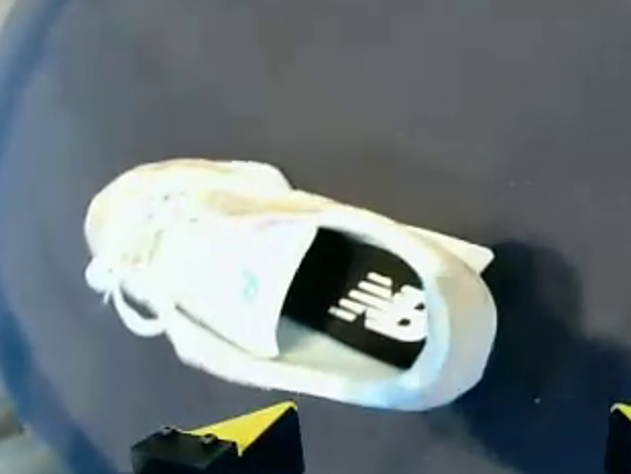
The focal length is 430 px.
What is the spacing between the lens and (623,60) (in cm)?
21.3

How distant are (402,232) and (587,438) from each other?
18.5cm

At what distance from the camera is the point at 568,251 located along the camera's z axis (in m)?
0.221

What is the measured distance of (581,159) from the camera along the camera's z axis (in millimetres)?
221

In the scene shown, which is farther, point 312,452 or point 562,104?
point 312,452

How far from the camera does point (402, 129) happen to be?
10.40 inches

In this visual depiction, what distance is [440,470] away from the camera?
0.240 m

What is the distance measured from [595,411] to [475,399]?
0.079 m

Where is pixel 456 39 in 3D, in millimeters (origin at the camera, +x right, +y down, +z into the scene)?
(87, -135, 256)

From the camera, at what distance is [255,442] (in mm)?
92

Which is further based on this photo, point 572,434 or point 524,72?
point 524,72

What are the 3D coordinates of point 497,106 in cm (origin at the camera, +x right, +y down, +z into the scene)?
(11.0, -8.4, 24.3)

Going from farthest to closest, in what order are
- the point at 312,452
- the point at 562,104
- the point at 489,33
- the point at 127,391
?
the point at 127,391
the point at 312,452
the point at 489,33
the point at 562,104

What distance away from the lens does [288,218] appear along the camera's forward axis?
184mm

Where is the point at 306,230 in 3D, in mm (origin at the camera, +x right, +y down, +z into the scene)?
(-4, -3, 182)

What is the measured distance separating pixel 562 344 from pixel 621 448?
156 mm

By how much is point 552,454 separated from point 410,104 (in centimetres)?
24.6

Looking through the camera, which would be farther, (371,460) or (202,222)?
(371,460)

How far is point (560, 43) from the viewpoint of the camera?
23.0cm

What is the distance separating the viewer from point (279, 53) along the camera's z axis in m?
0.303

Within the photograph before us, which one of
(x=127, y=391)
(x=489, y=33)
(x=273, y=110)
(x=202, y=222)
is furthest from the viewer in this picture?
(x=127, y=391)

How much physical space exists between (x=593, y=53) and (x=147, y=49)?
14.72 inches

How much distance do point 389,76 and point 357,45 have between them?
0.036 meters
